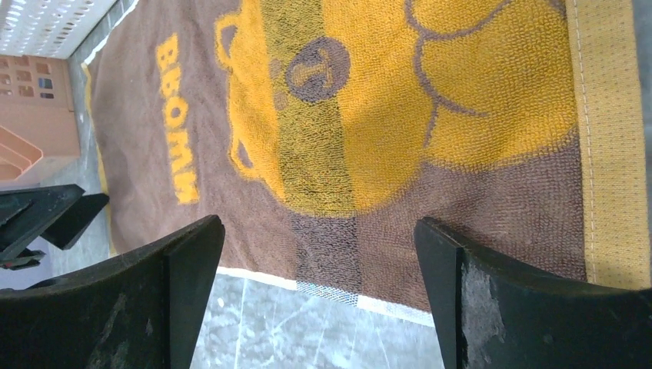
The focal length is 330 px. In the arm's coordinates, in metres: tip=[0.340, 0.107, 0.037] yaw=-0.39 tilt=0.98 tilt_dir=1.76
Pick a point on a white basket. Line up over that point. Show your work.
White basket: pixel (46, 28)
Spot straight below the gripper: (361, 214)
Error right in the picture ≈ -0.393 m
Error up in the picture ≈ 0.169 m
Picture right, in the arm's axes = (cos(yaw), sin(yaw)) = (cos(-0.39), sin(-0.39)) = (0.925, -0.380)
Picture up, in the arm's axes = (-sin(yaw), cos(yaw)) = (0.380, 0.925)
Move = error right * picture right + error up * picture up = -0.393 * (0.925, -0.380) + 0.169 * (0.380, 0.925) = (-0.299, 0.306) m
Target = tip + move = (0.340, 0.107) + (-0.299, 0.306) = (0.041, 0.413) m
Length of the move = sqrt((-0.299)^2 + 0.306^2) = 0.428 m
Lined up before moving (within 0.02 m)? 0.428 >= 0.02, so no
